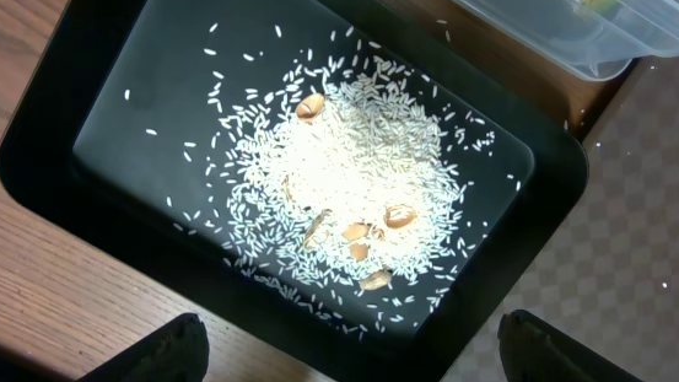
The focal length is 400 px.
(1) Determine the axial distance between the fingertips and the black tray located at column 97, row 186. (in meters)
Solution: 0.150
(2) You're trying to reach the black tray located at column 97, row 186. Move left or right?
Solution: left
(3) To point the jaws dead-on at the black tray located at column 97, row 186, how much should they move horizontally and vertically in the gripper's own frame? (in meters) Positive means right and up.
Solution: (-0.156, -0.032)
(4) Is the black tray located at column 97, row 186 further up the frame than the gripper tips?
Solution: yes
